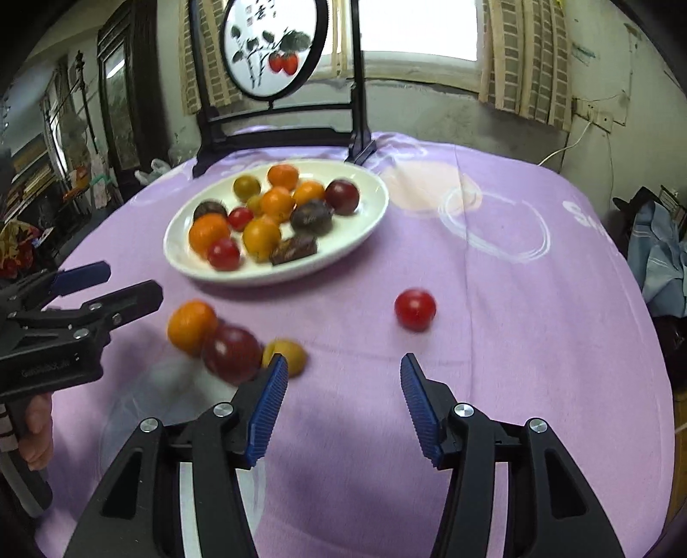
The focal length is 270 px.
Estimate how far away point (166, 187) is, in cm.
42.3
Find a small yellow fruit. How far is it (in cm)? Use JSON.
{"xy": [290, 349], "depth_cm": 16.2}
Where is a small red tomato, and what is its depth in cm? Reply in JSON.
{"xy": [416, 307], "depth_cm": 17.8}
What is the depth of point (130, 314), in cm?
10.1
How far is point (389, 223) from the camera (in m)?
0.28
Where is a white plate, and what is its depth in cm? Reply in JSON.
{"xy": [175, 237], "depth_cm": 25.1}
